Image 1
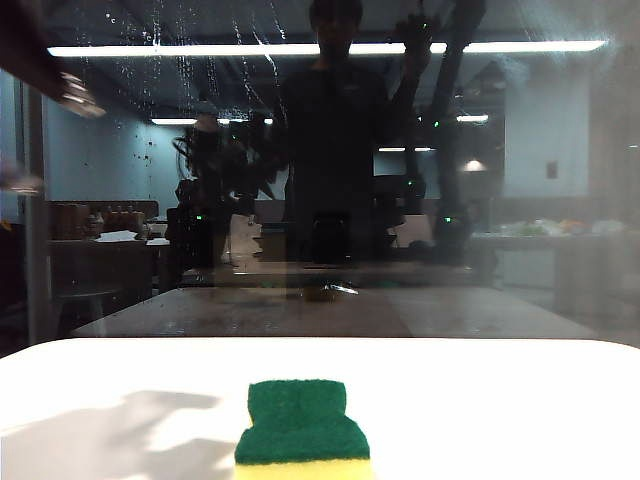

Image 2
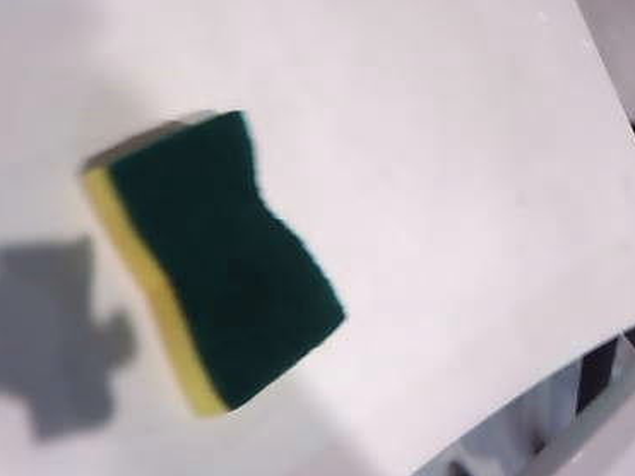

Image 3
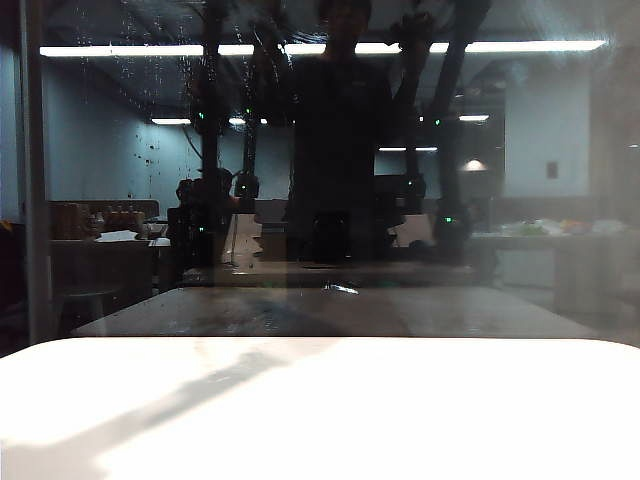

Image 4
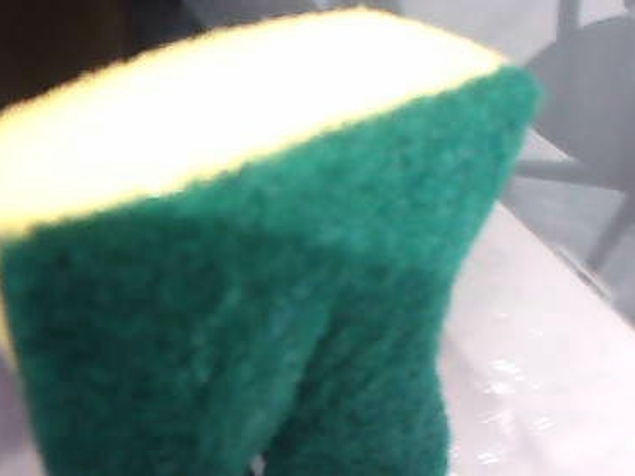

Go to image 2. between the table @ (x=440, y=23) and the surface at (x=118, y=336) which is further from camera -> The table @ (x=440, y=23).
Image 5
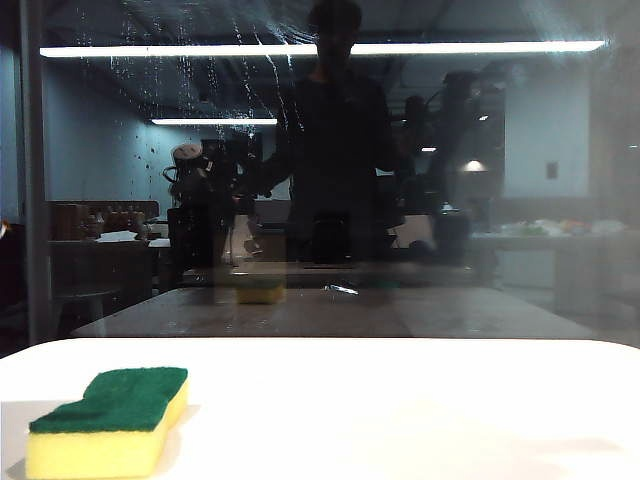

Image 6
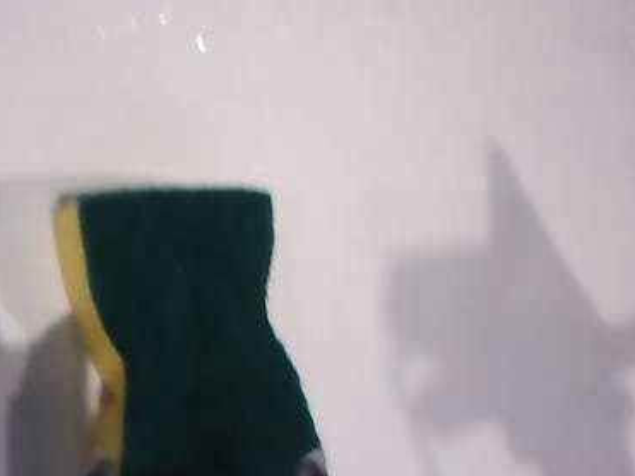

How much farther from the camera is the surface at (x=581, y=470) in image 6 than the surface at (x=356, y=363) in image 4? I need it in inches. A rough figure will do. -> 11 inches.
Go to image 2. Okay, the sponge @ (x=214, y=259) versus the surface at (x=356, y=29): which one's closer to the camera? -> The sponge @ (x=214, y=259).
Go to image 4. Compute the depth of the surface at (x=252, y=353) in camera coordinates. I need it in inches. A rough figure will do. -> 3 inches.
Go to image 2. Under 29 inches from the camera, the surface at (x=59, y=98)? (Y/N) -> Y.
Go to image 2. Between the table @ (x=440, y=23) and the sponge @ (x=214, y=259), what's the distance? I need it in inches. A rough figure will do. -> 9 inches.
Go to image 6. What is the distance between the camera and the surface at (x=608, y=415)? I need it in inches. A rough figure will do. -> 16 inches.
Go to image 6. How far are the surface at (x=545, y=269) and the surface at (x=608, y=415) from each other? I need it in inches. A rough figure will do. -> 3 inches.
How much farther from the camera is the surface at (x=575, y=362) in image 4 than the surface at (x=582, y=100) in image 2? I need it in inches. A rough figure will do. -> 9 inches.
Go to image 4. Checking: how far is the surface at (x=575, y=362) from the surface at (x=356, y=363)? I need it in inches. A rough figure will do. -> 28 inches.
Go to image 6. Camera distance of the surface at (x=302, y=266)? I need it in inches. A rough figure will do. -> 12 inches.
